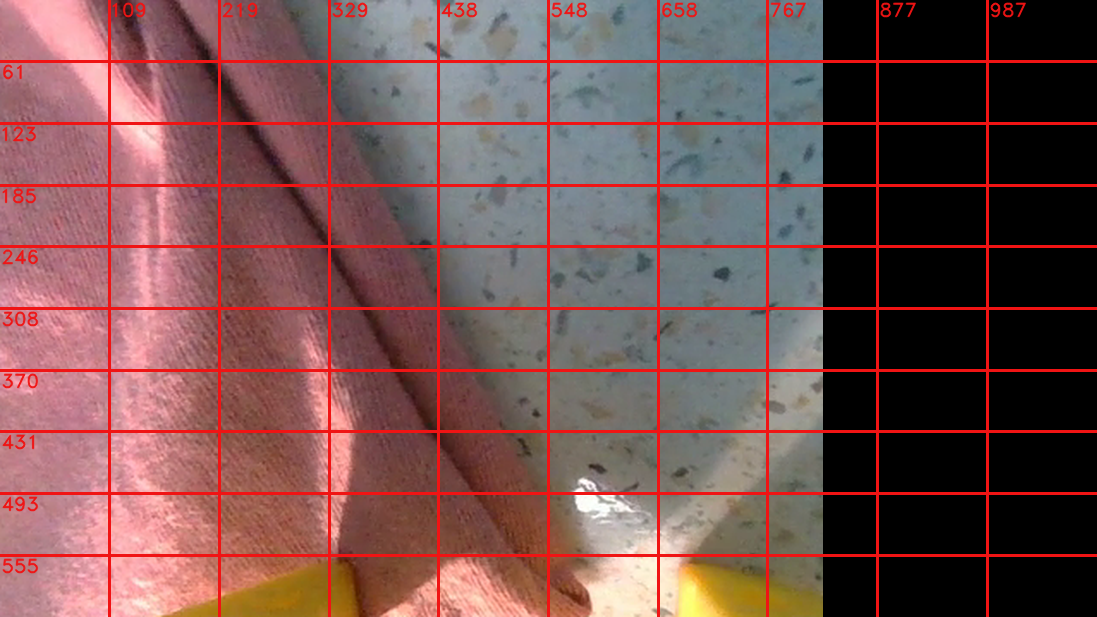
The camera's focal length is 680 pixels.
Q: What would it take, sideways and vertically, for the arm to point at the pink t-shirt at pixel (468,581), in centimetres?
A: 0.6 centimetres to the left, then 0.2 centimetres up
